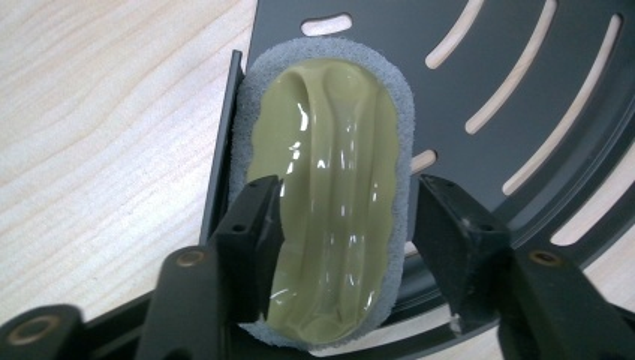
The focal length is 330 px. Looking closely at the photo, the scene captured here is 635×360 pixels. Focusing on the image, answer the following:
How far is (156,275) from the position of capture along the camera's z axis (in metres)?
0.158

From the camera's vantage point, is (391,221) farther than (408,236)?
No

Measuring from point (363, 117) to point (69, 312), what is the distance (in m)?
0.103

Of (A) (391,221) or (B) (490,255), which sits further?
(A) (391,221)

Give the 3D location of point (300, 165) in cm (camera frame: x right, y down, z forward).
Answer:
(-0.6, -0.5, 11.9)

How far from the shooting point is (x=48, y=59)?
145mm

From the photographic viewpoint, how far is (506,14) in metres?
0.172

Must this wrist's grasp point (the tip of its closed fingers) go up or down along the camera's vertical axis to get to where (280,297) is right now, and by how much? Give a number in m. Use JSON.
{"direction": "down", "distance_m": 0.039}

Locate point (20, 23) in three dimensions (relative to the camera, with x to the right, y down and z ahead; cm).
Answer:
(-13.2, -6.9, 14.3)

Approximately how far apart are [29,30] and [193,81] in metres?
0.073

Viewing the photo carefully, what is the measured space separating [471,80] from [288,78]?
0.105 meters

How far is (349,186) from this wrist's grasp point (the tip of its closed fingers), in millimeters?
13

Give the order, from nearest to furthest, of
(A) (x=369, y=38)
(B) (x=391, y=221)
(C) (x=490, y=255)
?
(C) (x=490, y=255), (B) (x=391, y=221), (A) (x=369, y=38)

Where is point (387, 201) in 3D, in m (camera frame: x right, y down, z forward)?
(0.029, 0.009, 0.136)

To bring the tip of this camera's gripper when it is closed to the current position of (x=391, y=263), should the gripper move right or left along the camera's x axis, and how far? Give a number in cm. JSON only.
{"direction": "right", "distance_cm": 2.3}

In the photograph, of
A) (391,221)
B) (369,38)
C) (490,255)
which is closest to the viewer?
(490,255)

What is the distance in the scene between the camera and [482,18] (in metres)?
0.170

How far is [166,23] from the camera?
0.494 feet

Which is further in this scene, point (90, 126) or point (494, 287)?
point (90, 126)

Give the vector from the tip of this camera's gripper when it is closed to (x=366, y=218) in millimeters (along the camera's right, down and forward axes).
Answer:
(10, 8, 17)

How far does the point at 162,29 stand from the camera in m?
0.151

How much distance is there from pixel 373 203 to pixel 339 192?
17 mm

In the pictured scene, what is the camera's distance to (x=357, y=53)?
14.0 cm

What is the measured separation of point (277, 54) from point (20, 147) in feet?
0.409

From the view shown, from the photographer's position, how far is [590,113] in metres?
0.181

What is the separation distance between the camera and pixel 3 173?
0.480 feet

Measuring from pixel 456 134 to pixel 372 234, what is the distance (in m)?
0.080
